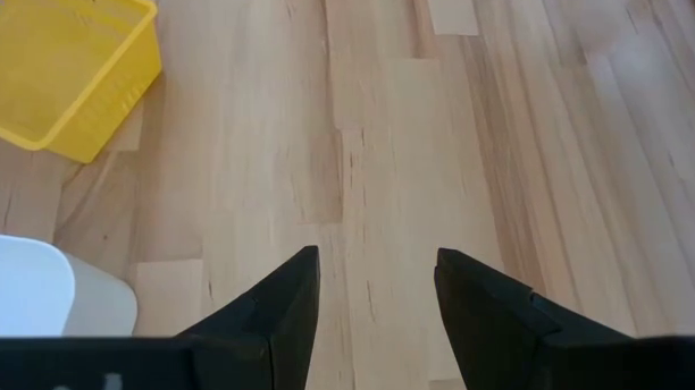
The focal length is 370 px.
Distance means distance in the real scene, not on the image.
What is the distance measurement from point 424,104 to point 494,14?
0.127 m

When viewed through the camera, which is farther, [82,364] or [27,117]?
[27,117]

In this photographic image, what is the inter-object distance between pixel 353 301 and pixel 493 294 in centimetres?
17.6

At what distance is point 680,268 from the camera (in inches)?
10.96

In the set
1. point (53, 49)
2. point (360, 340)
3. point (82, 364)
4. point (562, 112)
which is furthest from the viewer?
point (562, 112)

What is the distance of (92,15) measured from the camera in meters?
0.259

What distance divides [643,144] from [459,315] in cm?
32.5

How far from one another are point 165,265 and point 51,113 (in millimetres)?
137

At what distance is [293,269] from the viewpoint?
87 millimetres

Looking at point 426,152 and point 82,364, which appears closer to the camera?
point 82,364

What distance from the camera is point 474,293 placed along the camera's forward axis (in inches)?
3.19

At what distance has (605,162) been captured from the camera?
0.299 m

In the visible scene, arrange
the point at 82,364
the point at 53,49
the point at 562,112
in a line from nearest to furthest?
1. the point at 82,364
2. the point at 53,49
3. the point at 562,112

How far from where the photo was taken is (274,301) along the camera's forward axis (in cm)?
7.0

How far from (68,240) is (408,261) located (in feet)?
0.726

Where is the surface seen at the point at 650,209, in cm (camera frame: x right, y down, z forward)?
(24.2, 1.1, 29.2)

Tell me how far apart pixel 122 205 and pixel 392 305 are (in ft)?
0.628

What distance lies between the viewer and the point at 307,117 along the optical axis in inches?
11.04

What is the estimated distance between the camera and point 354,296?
24.2 cm

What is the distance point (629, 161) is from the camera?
0.303m

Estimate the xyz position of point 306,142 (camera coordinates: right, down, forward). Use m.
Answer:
(-0.031, -0.039, 0.274)

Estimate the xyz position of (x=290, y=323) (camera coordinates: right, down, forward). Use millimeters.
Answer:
(-11, 24, 69)

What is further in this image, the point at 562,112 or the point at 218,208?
the point at 562,112
